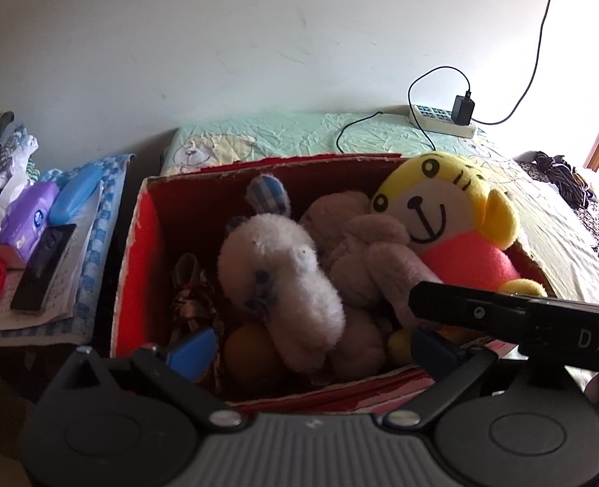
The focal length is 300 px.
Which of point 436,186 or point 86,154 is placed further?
point 86,154

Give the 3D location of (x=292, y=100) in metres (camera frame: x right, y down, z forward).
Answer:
(-0.019, -0.315, 0.617)

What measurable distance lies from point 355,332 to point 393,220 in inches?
3.30

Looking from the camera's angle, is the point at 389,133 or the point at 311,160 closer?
the point at 311,160

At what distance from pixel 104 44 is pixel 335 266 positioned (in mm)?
625

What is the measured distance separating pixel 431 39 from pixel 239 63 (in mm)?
437

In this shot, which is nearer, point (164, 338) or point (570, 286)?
point (164, 338)

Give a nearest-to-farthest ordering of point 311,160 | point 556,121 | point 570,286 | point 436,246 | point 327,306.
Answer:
point 327,306
point 436,246
point 311,160
point 570,286
point 556,121

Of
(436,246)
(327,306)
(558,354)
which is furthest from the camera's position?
(436,246)

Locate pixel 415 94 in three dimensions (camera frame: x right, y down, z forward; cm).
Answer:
(28.1, -37.2, 64.7)

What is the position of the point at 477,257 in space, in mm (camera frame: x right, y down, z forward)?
(126, 9, 188)

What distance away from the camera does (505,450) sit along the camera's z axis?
40mm

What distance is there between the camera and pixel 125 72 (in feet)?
1.56

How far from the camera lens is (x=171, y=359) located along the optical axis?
89 mm

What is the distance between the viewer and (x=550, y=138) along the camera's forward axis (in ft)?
2.61

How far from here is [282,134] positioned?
56.1 cm

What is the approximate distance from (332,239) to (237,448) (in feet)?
0.64

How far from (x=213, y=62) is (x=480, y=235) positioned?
574 mm

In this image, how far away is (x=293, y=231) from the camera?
0.21m

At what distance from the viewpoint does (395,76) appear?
0.61 m

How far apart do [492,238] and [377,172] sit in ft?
0.40

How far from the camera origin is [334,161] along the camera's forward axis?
0.26 metres

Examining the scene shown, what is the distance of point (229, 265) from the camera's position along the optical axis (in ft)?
0.67
